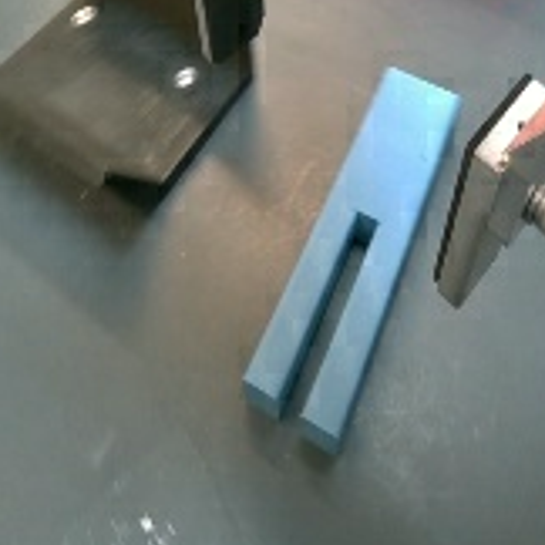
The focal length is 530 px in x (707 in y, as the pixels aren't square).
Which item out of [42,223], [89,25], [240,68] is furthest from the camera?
[89,25]

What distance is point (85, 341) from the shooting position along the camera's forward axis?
227 millimetres

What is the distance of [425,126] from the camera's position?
0.249 meters

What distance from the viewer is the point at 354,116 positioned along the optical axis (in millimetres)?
276

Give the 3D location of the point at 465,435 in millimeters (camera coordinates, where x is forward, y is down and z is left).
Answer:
(200, 47, -75)

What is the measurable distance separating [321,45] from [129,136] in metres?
0.116

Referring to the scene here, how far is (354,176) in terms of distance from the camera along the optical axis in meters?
0.238

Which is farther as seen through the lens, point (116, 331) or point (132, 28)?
point (132, 28)

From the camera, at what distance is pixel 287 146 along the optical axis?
26.8 cm

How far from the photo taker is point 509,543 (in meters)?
0.183

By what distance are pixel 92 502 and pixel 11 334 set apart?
7.0 centimetres

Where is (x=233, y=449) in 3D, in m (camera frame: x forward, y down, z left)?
(0.204, 0.050, 0.014)

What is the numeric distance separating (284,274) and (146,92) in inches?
4.37

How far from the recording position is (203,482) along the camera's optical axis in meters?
0.200

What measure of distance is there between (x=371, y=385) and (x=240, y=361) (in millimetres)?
54

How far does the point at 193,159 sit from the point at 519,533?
0.624 ft

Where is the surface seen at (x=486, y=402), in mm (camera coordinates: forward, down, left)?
(205, 39, -85)

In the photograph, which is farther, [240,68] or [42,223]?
[240,68]

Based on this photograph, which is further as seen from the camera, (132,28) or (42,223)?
(132,28)

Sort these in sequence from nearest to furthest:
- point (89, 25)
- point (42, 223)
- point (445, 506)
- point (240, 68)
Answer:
point (445, 506), point (42, 223), point (240, 68), point (89, 25)

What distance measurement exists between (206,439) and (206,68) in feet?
0.505

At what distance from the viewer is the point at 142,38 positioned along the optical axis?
0.298 m

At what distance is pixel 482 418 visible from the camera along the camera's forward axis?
0.664 ft
